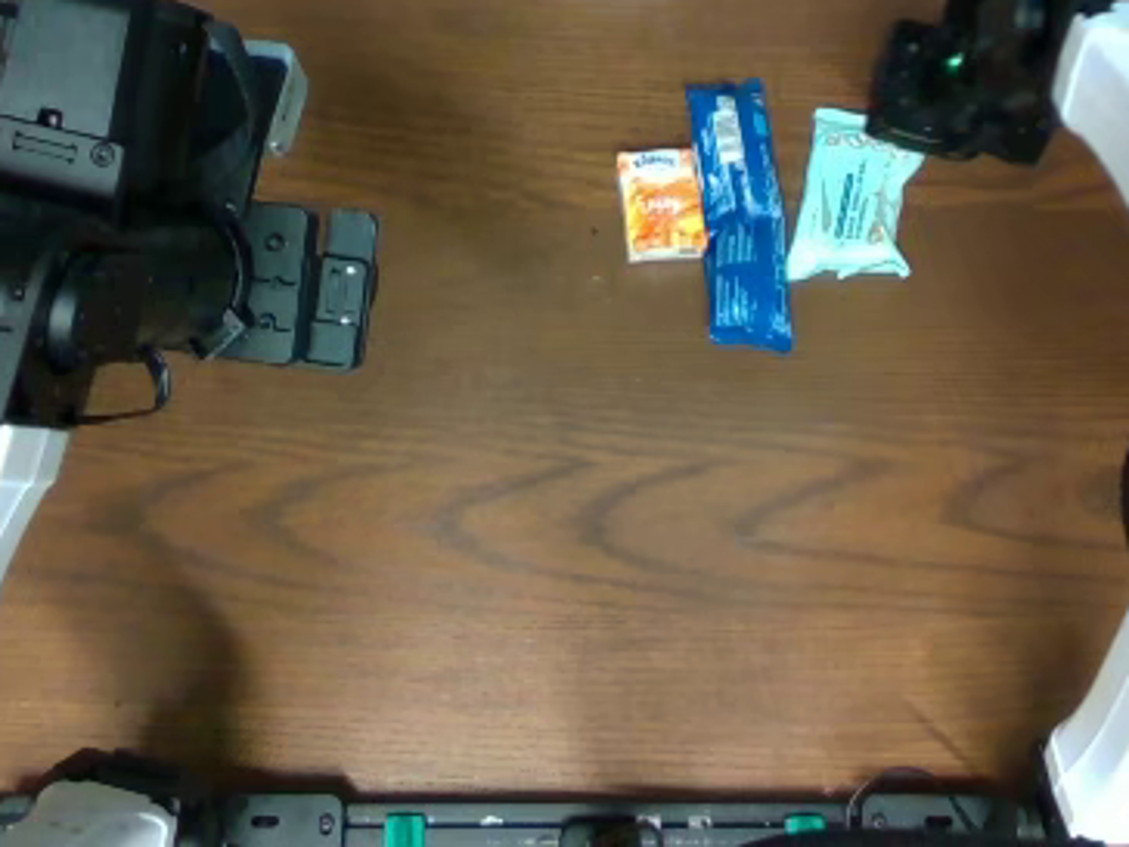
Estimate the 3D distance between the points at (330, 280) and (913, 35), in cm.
40.9
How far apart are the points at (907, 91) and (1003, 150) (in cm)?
6.7
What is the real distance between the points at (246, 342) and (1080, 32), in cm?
38.1
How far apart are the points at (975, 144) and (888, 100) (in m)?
0.06
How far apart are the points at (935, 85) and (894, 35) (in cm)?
3.8
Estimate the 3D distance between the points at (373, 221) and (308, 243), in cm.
3.3
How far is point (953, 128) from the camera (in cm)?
80.7
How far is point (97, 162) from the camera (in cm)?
44.5
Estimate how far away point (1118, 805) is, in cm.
64.4
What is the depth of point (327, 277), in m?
0.58
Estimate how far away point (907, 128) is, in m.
0.81
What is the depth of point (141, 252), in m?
0.44
